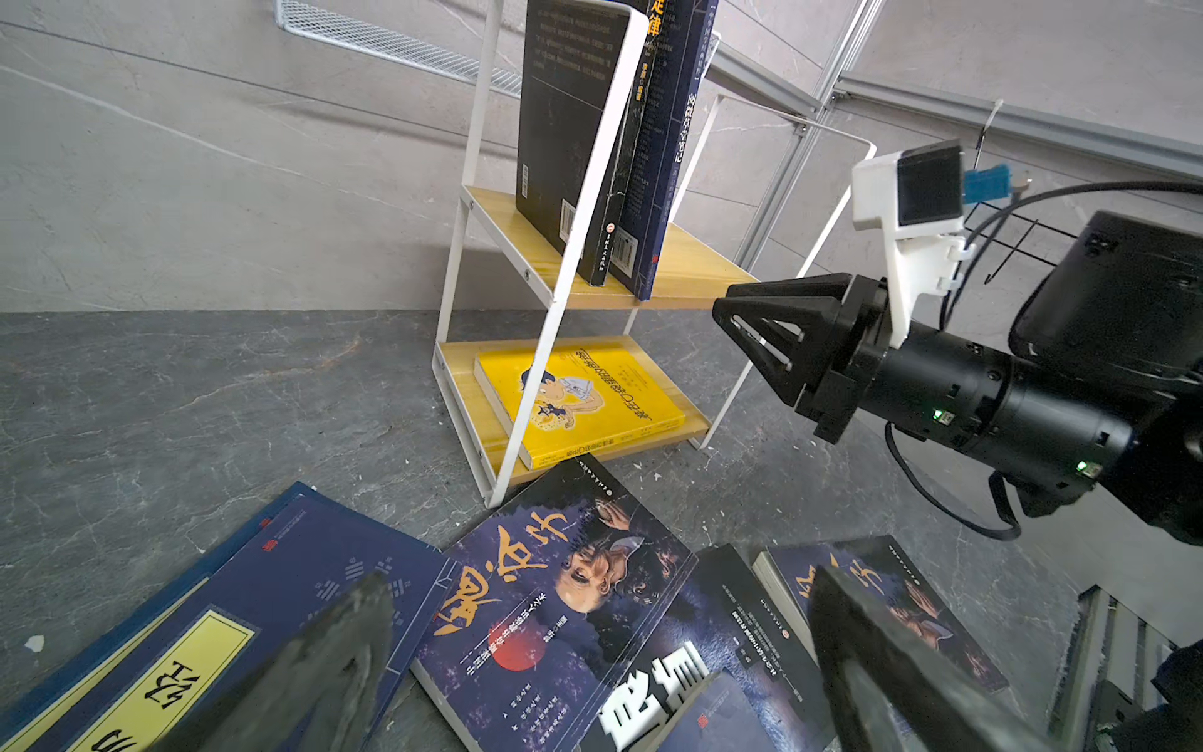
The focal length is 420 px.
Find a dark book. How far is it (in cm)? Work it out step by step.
Location: (574, 575)
Opposite edges: (445, 716), (645, 509)
Size in the image = sqrt((645 - 445)^2 + (716 - 509)^2) = 288 px
Physical size ≈ 20.6 cm
Distance = focal length * physical size / size in the image = 420 * 20.6 / 288 = 30.0 cm
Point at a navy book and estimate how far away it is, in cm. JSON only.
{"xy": [683, 42], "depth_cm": 23.7}
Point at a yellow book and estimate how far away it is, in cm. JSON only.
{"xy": [603, 405], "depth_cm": 46.9}
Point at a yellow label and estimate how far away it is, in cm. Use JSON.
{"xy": [185, 672], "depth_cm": 22.5}
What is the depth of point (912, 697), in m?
0.065
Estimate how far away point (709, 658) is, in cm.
32.3
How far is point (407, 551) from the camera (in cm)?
29.6
